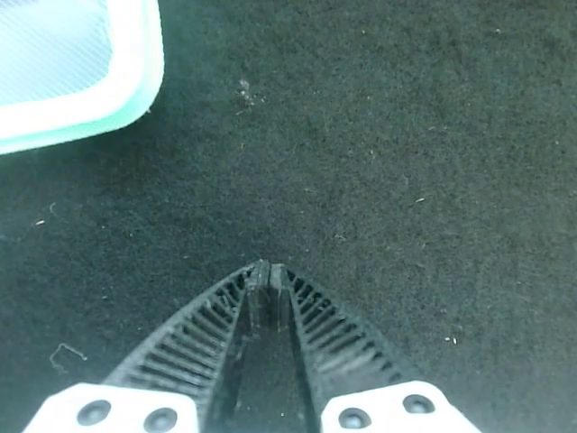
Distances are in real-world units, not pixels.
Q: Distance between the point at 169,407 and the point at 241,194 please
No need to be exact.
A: About 9cm.
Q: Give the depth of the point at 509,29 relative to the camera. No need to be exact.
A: About 16cm.
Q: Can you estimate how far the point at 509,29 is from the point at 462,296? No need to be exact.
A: About 10cm.
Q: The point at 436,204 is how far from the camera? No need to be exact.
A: About 15cm.
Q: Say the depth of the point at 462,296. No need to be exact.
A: About 15cm.
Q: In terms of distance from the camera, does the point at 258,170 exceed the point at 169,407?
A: Yes.
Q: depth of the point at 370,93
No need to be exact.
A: About 15cm.
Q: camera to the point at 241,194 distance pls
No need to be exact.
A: About 15cm.
